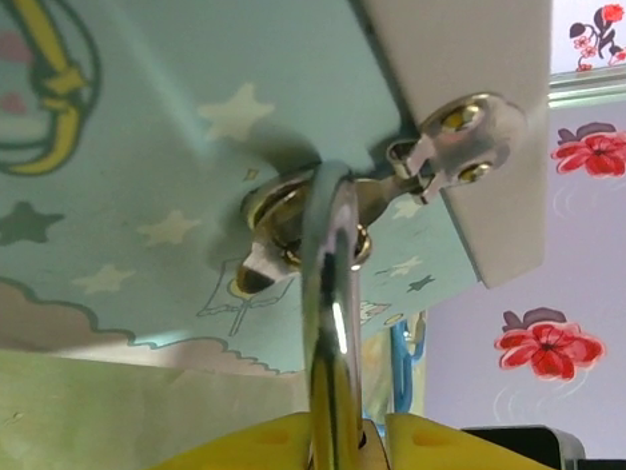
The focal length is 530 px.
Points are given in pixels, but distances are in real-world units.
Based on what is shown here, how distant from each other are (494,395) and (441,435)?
23.21 inches

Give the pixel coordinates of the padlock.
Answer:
(333,318)

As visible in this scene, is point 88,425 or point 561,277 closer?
point 88,425

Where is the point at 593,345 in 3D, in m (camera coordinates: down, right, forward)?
(0.129, 0.330, 0.593)

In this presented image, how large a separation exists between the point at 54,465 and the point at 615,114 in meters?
0.778

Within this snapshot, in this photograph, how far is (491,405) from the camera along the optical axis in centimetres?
60.7

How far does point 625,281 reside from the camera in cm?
60.9

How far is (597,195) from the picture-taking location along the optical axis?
66.5cm

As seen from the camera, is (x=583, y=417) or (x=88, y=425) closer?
(x=88, y=425)

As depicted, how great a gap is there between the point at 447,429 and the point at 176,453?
131mm

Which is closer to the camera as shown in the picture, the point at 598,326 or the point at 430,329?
the point at 598,326

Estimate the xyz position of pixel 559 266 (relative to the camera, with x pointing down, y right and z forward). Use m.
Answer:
(0.040, 0.313, 0.646)

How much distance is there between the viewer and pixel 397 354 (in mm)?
456

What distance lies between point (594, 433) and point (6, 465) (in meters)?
0.600

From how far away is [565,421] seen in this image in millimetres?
572

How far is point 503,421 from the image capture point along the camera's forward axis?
0.595m

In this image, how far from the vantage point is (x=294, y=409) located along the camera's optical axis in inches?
10.69

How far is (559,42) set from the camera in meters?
0.672
